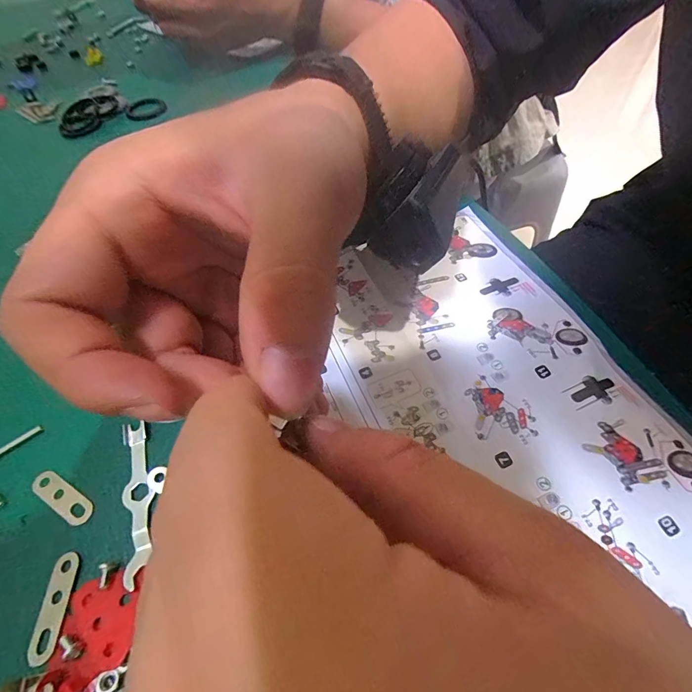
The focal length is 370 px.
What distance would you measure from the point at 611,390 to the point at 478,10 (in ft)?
0.809

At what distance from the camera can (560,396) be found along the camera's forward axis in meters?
0.168

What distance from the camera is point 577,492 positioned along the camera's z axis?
0.147 m

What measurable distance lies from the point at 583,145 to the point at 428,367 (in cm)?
73.0

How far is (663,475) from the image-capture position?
14.8 centimetres

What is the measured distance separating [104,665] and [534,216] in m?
0.790

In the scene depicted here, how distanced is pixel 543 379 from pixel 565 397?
0.038 feet

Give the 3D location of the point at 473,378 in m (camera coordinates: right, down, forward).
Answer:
(0.061, 0.015, 0.178)

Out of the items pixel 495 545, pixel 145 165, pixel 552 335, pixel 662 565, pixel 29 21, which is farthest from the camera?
pixel 29 21

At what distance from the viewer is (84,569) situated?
145mm

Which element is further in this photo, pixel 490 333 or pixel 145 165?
pixel 490 333

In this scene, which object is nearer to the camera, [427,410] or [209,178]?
[209,178]

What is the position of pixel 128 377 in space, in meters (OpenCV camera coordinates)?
(-0.051, 0.007, 0.087)

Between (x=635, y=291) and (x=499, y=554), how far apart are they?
14.25 inches

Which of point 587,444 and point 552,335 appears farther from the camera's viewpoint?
point 552,335

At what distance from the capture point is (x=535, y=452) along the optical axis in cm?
15.7

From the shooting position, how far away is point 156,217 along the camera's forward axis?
0.099m

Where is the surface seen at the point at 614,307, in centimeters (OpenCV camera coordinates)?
(24.5, -3.5, 33.9)

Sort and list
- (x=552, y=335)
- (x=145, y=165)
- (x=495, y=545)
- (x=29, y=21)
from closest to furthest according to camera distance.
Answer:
(x=495, y=545)
(x=145, y=165)
(x=552, y=335)
(x=29, y=21)

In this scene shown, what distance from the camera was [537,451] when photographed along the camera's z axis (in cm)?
15.7

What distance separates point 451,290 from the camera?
0.684ft

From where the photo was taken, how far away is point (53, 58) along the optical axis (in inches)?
17.49

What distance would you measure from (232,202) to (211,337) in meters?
0.053
